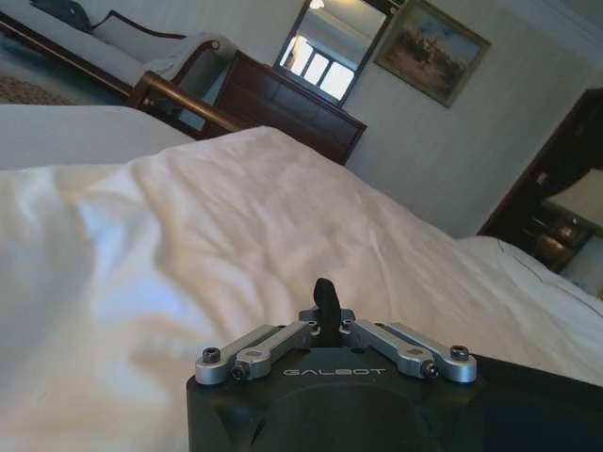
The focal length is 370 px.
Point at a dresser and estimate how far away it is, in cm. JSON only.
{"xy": [256, 94], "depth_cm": 288.7}
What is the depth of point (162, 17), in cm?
314.0
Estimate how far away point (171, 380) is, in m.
0.209
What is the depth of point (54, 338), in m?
0.205
